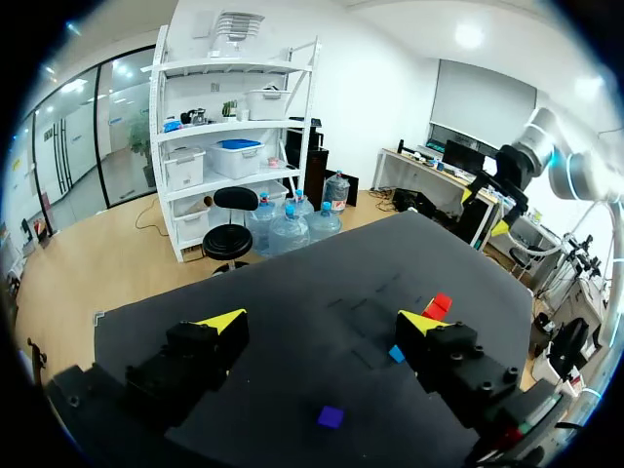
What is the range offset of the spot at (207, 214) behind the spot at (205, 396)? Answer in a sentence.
The difference in camera distance, the spot at (207, 214) minus the spot at (205, 396), is 1.13 m.
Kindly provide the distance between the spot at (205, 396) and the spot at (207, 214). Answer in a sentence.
As the crow flies, the spot at (205, 396) to the spot at (207, 214) is 1.37 m.
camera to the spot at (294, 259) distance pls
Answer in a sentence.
Relative to the camera, the spot at (294, 259) sits at a depth of 0.50 m.
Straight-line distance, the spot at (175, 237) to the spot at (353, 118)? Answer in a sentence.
The distance from the spot at (175, 237) to the spot at (353, 118) is 2.15 m.
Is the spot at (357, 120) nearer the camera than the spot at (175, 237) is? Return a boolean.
False
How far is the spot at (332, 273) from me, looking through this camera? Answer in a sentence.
Along the camera's viewing axis, the spot at (332, 273) is 0.48 m out.
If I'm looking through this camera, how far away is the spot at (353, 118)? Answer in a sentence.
From where the picture was taken, the spot at (353, 118) is about 2.05 m away.
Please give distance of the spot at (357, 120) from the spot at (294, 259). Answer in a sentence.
Going straight from the spot at (357, 120) to the spot at (294, 259) covers 2.19 m.
